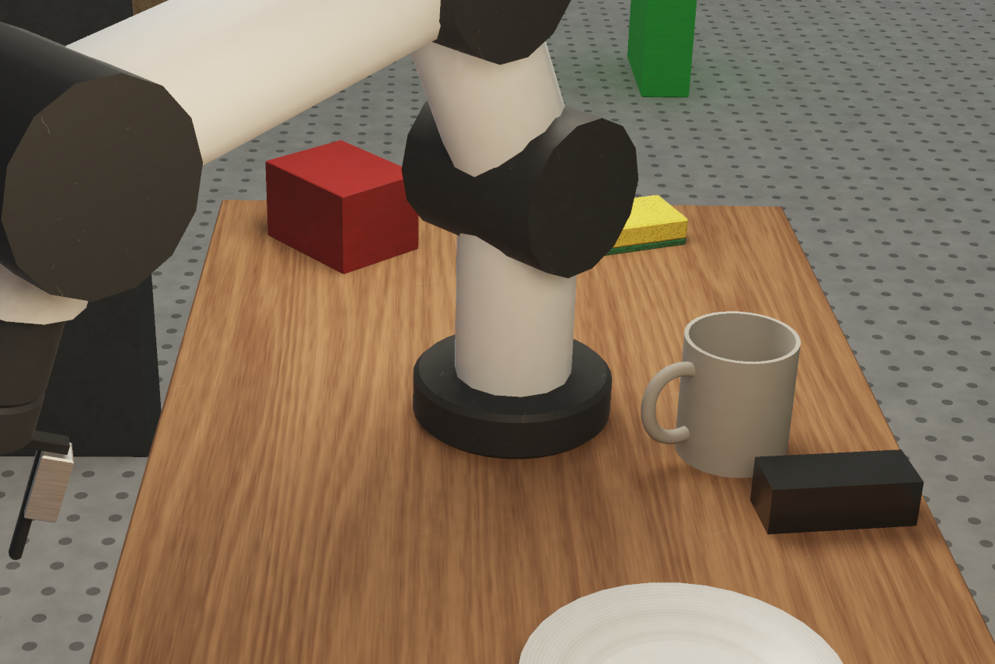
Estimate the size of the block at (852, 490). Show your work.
Real size ≈ 11.1 cm
Edge pixels: (750, 496), (923, 487)
Apparent size = √((923 − 750)² + (496 − 487)²) = 173 px
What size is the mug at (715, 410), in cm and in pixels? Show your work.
Real size ≈ 11.5 cm
Edge pixels: (708, 473), (728, 312)
Apparent size = √((728 − 708)² + (473 − 312)²) = 162 px
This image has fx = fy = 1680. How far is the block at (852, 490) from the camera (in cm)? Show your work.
Distance from the camera = focal length × real size / apparent size = 1680 × 11.1 / 173 = 107.8 cm
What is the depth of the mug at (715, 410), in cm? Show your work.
Distance from the camera = focal length × real size / apparent size = 1680 × 11.5 / 162 = 119.3 cm
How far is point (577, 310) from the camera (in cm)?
137.2
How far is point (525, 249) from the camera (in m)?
1.083
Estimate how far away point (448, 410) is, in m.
1.156
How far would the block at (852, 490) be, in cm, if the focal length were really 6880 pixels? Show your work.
Distance from the camera = focal length × real size / apparent size = 6880 × 11.1 / 173 = 441.4 cm
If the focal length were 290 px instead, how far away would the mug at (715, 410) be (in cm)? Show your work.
Distance from the camera = focal length × real size / apparent size = 290 × 11.5 / 162 = 20.6 cm
